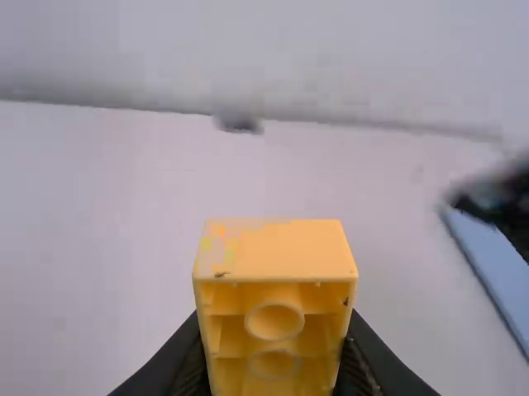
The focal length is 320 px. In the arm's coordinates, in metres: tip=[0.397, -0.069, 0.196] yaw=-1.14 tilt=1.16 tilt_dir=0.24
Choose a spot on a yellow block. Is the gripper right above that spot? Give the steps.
Yellow block: pixel (281, 256)
Spot straight below the gripper: (273, 318)
Offset right in the image ≈ -0.012 m, ignoring height (the point only appears right of the landing spot because of the viewpoint)
Offset up in the image ≈ 0.002 m
Image right, in the arm's axes = (cos(yaw), sin(yaw)) = (cos(-1.14), sin(-1.14)) = (0.418, -0.909)
Image up, in the arm's axes = (-sin(yaw), cos(yaw)) = (0.909, 0.418)
Move = offset right * image right + offset up * image up = -0.012 * (0.418, -0.909) + 0.002 * (0.909, 0.418) = (-0.003, 0.012) m
Goal = tip + move = (0.397, -0.069) + (-0.003, 0.012) = (0.394, -0.057) m
Distance to move = sqrt((-0.003)^2 + 0.012^2) = 0.012 m
Lined up (within 0.02 m)? 0.012 < 0.02, so yes
